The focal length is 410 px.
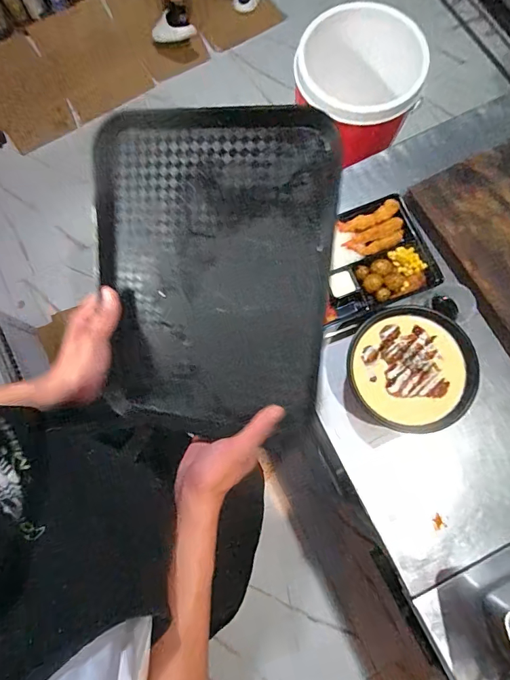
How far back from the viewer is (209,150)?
16.28 inches

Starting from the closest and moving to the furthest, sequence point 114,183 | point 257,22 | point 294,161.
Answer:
point 294,161 < point 114,183 < point 257,22

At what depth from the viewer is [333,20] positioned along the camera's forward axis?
2.606ft

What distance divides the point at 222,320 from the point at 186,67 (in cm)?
181.3

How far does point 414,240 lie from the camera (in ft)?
2.326

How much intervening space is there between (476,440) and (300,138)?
21.83 inches

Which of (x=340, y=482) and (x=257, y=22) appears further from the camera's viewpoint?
(x=257, y=22)

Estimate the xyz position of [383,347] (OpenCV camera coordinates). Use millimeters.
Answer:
(202, 12, 638)

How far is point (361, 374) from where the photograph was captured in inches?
25.00

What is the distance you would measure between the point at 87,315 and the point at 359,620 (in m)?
1.326

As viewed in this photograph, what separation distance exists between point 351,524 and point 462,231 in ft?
3.278

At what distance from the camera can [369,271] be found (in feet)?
2.301

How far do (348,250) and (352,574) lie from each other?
3.584ft

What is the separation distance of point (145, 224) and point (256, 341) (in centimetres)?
17.8

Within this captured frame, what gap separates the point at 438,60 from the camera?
1625 millimetres

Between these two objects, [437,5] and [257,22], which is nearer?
[437,5]

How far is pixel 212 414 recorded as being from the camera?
48.1 centimetres

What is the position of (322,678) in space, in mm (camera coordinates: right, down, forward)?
(212, 1064, 1278)

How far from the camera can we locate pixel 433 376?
0.628 m

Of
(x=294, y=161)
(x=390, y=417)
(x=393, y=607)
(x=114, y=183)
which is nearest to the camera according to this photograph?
(x=294, y=161)

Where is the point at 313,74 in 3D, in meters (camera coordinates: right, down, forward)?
(0.121, -0.549, 0.841)

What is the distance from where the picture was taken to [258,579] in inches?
53.97

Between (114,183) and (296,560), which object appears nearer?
(114,183)
